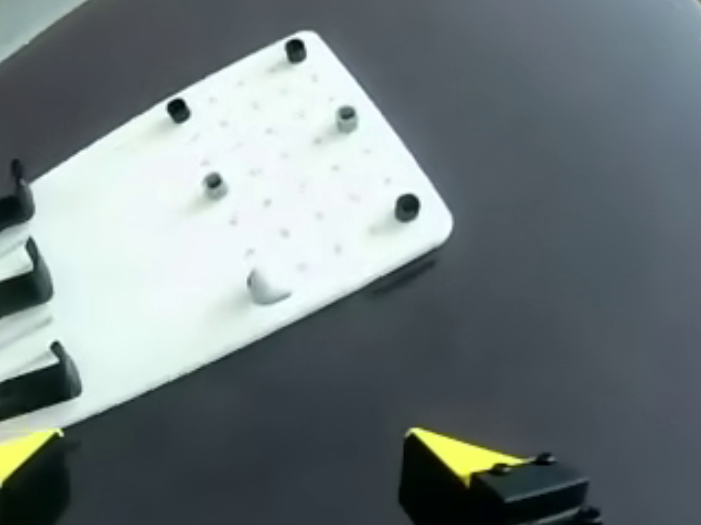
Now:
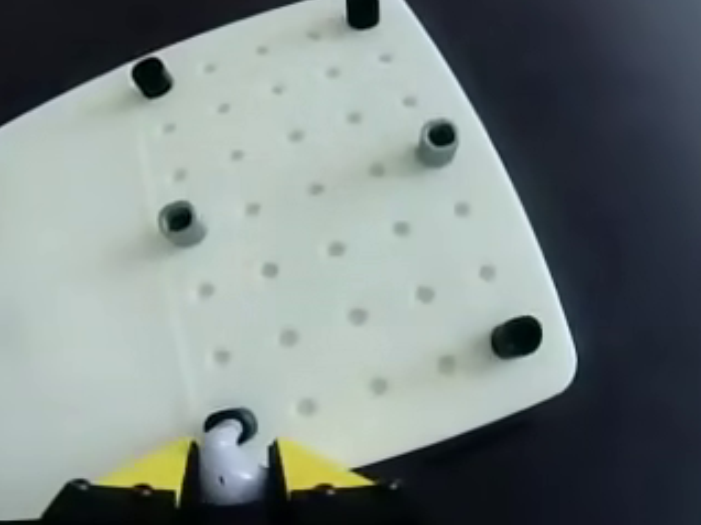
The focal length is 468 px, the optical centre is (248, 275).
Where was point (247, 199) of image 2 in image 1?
[248, 168]
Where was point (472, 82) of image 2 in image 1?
[366, 80]
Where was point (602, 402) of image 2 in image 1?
[476, 240]
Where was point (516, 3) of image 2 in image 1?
[395, 22]
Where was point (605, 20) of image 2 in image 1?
[459, 17]
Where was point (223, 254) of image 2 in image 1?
[240, 200]
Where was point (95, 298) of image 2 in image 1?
[169, 239]
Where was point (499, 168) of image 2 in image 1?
[385, 125]
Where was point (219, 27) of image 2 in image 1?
[211, 74]
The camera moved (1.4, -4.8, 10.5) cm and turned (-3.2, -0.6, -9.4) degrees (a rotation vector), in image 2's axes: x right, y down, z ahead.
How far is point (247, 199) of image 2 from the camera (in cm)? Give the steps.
Same point in image 1: (248, 168)
Lens distortion: small
Without the rotation = (248, 168) rotated by (3.2, 0.6, 9.4) degrees = (273, 142)
Shift in y = 142 - 199 = -57 px
Pixels from centre = 142 - 275 = -133 px
Depth = (focal length * move down - pixels from centre * move ahead) / shift = (468 * (-4.8) - (-133) * 10.5) / (-57) = (-2246.4 - (-1396.5)) / (-57) = -849.9 / (-57) = 14.9 cm
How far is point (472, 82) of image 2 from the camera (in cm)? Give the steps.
Same point in image 1: (366, 80)
Lens distortion: too large to triangulate
Estimated depth ≈ 14.2 cm
